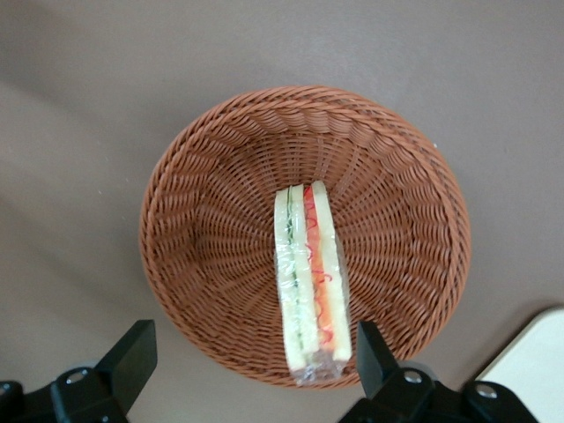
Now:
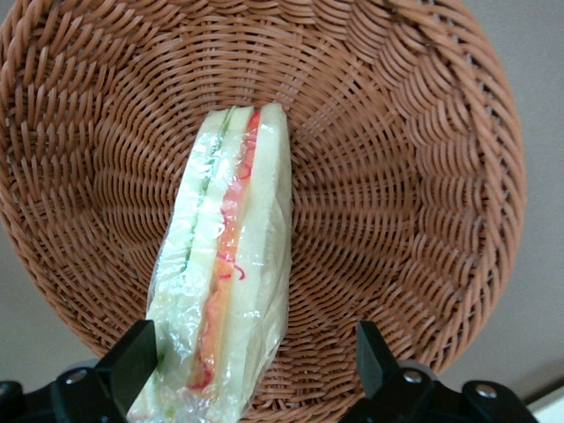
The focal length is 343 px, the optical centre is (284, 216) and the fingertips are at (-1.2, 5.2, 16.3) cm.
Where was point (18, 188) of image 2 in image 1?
[159, 259]
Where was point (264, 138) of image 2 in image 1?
[319, 203]
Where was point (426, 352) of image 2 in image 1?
[435, 312]
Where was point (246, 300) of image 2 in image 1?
[338, 290]
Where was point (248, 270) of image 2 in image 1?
[333, 274]
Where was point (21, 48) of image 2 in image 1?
[166, 179]
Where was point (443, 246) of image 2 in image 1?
[431, 245]
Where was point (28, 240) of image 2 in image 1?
[167, 292]
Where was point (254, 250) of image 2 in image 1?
[333, 263]
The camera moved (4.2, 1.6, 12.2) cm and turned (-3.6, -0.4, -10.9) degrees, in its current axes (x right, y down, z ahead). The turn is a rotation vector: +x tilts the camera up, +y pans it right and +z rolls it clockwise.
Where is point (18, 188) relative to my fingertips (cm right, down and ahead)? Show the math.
Same point in image 1: (159, 259)
Lens distortion: small
Corrected for the turn = (159, 259) rotated by (3.6, 0.4, 10.9) degrees = (158, 213)
Parallax in x = 158 - 18 = 140 px
Pixels from centre = 158 - 284 = -126 px
Depth = (focal length · move right - pixels from centre · move ahead) / parallax = (343 · 4.2 - (-126) · 12.2) / 140 = (1440.6 - (-1537.2)) / 140 = 2977.8 / 140 = 21.3 cm
Right of the camera = (x - centre x) · depth / focal length = (18 - 284) · 21.3 / 343 = -16.5 cm
Down from the camera = (y - centre y) · depth / focal length = (188 - 216) · 21.3 / 343 = -1.7 cm
Offset = (right, down, depth) - fingertips = (-16.5, -1.7, 21.3) - (-1.2, 5.2, 16.3) = (-15.3, -6.9, 5.0) cm
Would closing now pinch that exact spot? no
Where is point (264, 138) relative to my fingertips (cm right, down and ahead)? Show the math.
Same point in image 1: (319, 203)
Lens distortion: small
Corrected for the turn = (319, 203) rotated by (3.6, 0.4, 10.9) degrees = (325, 189)
Parallax in x = 325 - 264 = 61 px
Pixels from centre = 325 - 284 = 41 px
Depth = (focal length · move right - pixels from centre · move ahead) / parallax = (343 · 4.2 - 41 · 12.2) / 61 = (1440.6 - 500.2) / 61 = 940.4 / 61 = 15.4 cm
Right of the camera = (x - centre x) · depth / focal length = (264 - 284) · 15.4 / 343 = -0.9 cm
Down from the camera = (y - centre y) · depth / focal length = (138 - 216) · 15.4 / 343 = -3.5 cm
Offset = (right, down, depth) - fingertips = (-0.9, -3.5, 15.4) - (-1.2, 5.2, 16.3) = (0.3, -8.7, -0.9) cm
Would closing now pinch that exact spot? no
